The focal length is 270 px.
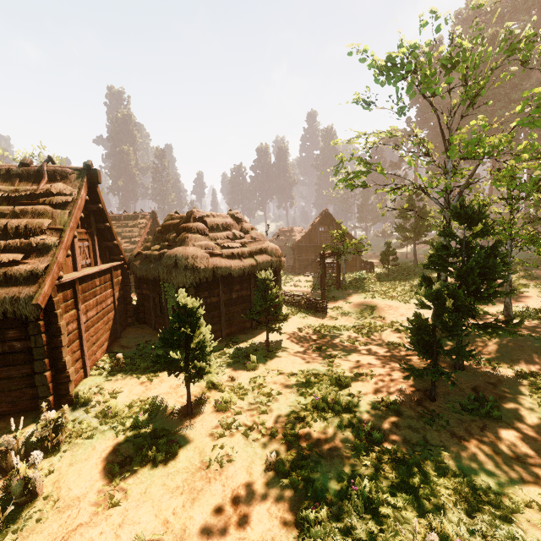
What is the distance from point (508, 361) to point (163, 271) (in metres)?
14.5

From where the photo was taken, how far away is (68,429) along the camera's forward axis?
728 cm

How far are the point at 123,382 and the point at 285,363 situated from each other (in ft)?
19.8

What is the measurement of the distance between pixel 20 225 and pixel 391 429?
12.5 metres

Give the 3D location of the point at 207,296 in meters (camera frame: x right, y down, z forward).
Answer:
(-3.03, 1.24, 13.02)

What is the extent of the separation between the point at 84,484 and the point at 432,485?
731 centimetres

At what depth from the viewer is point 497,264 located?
8711 millimetres

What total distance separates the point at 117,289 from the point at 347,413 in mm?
12424

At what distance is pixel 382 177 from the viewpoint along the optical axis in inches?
2670

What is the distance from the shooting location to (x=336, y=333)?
14648 mm

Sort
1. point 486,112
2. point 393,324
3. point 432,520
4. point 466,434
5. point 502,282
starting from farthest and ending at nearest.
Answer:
1. point 486,112
2. point 393,324
3. point 502,282
4. point 466,434
5. point 432,520

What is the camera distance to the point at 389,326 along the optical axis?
14.7 metres

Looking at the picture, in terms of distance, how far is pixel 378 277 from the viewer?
26.2 meters

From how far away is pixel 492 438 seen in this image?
22.1 ft

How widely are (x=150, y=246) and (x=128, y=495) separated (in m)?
11.9

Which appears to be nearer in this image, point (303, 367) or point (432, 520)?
point (432, 520)

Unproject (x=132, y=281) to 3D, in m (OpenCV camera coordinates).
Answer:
(-13.48, 1.11, 26.38)

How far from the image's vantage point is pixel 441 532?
4637 millimetres

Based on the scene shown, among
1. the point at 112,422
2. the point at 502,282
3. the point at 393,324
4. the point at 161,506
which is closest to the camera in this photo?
the point at 161,506

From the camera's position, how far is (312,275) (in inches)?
1149

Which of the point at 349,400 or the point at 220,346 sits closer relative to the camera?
the point at 349,400

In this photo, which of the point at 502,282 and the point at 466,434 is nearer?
the point at 466,434

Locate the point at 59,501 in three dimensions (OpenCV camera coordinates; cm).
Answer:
(-429, 470, 550)
